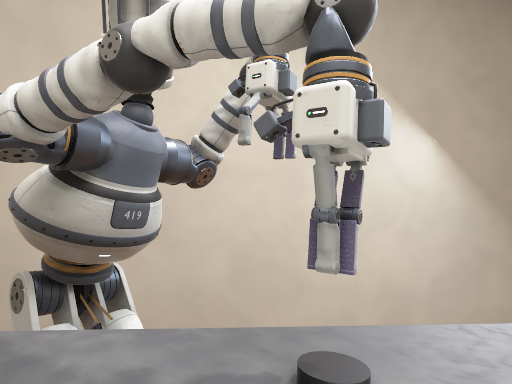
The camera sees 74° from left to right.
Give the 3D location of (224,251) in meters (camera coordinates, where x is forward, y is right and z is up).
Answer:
(1.874, -0.175, -0.331)

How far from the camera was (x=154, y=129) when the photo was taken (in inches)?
29.27

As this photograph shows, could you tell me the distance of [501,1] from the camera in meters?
2.356

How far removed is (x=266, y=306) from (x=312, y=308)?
0.906 ft

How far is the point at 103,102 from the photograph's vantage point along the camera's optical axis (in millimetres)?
475

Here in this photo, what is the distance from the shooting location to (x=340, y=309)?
1.996 metres

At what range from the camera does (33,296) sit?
2.358 ft

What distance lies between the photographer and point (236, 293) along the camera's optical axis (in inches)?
73.86

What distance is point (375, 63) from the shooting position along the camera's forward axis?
2.128m

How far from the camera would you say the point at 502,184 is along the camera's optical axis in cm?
227.8

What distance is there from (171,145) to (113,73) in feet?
1.296

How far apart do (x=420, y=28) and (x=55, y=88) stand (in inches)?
94.30

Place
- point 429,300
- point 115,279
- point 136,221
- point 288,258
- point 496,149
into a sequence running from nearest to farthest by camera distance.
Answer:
point 136,221, point 115,279, point 288,258, point 429,300, point 496,149

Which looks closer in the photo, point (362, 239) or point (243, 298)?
point (243, 298)

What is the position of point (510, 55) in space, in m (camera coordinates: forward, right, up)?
(2.347, 1.771, 0.950)

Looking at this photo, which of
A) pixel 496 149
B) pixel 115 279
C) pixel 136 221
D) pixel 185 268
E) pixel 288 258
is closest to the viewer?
pixel 136 221

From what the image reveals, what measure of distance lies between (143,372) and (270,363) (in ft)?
0.371

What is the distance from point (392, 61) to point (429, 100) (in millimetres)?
353

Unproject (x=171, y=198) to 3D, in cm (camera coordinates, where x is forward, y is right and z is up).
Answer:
(183.1, -45.9, -3.5)

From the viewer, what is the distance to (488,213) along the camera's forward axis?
2243mm

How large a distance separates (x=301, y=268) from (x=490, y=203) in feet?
4.534

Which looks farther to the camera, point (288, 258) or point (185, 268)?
point (288, 258)

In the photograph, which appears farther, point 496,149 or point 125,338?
point 496,149
